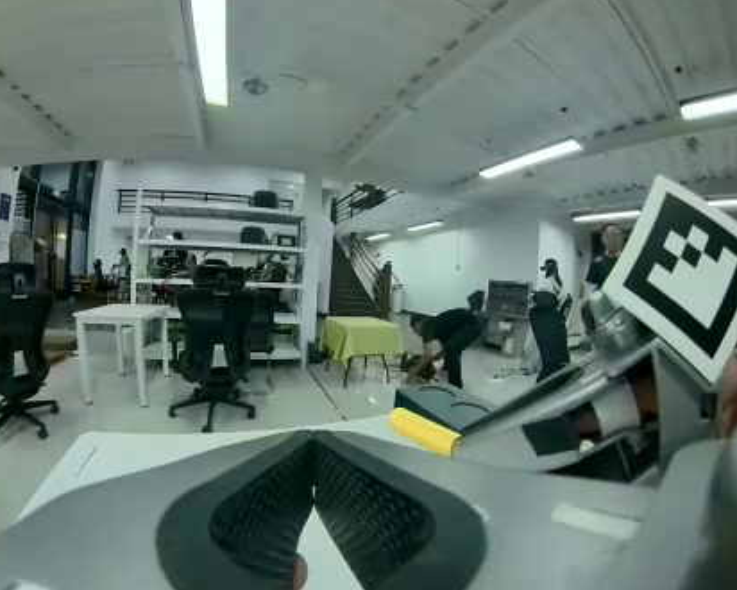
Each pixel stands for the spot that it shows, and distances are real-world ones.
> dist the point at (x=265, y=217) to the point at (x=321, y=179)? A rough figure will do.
1.1 m
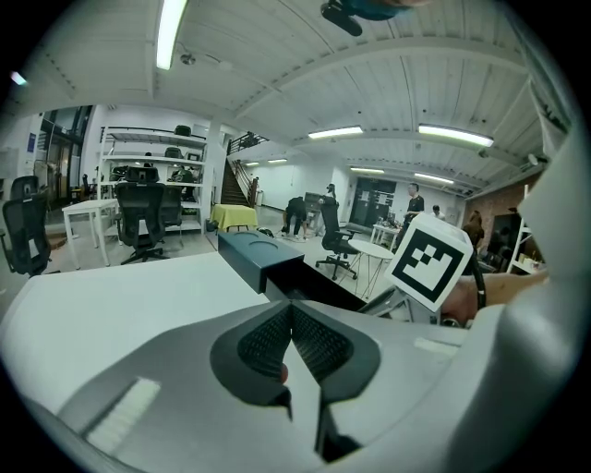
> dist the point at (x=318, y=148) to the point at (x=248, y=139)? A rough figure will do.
3.2 m
